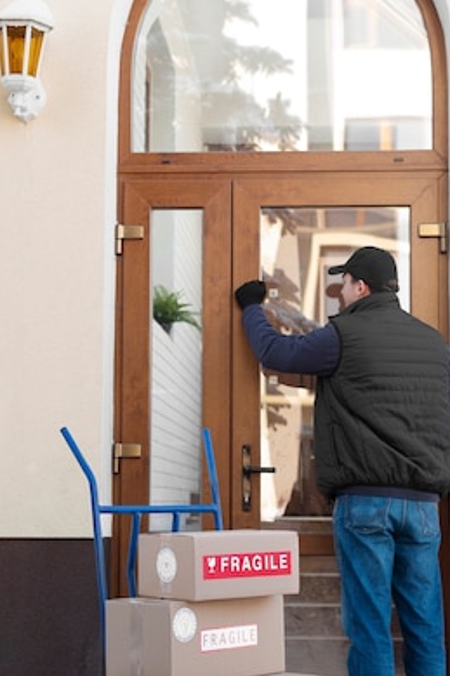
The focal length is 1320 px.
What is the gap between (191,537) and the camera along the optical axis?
140 inches

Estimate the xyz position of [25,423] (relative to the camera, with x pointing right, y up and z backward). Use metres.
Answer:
(-0.75, -0.32, -4.95)

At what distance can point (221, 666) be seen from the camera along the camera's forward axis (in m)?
3.62

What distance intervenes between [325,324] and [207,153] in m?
0.83

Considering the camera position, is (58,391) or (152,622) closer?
(152,622)

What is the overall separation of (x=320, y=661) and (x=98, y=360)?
1412 mm

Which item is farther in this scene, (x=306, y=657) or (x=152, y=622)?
(x=306, y=657)

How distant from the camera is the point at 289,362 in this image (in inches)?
187

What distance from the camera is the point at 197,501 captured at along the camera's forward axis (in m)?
5.16

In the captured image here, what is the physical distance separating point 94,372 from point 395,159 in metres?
1.44

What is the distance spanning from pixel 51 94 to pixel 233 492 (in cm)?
167

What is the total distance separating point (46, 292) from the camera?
499 centimetres

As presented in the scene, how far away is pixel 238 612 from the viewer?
368 centimetres

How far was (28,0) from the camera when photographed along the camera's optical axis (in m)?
4.91

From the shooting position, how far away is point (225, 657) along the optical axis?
363 cm

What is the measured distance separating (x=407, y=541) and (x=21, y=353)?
159cm

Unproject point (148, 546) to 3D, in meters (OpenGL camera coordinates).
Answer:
(-0.21, -0.58, -3.69)

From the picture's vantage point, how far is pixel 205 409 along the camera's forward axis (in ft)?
16.8

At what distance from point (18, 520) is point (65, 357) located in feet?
2.07

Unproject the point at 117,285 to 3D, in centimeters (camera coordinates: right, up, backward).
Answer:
(-42, 20, -519)
